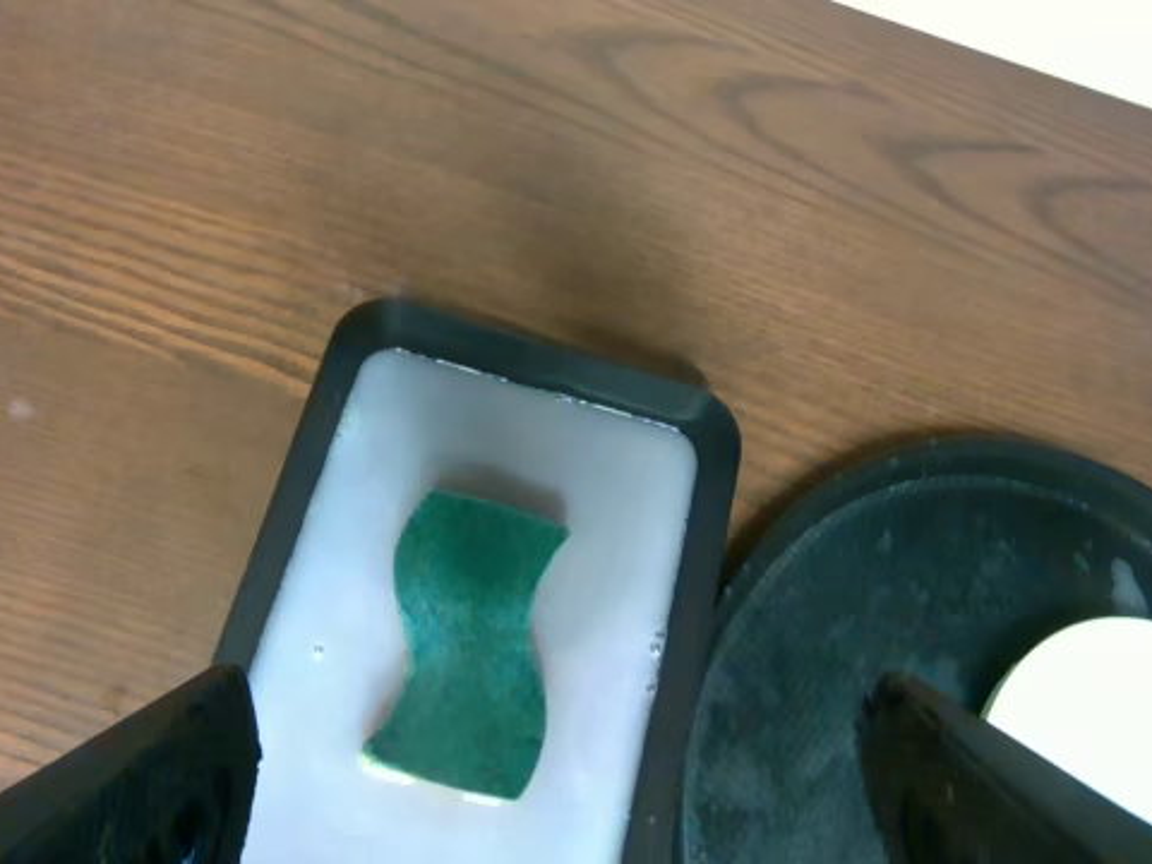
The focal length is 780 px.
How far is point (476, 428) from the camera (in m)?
0.37
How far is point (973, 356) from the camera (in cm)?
43.0
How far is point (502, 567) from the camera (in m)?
0.33
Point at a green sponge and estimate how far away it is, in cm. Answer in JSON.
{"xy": [462, 735], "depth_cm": 30.5}
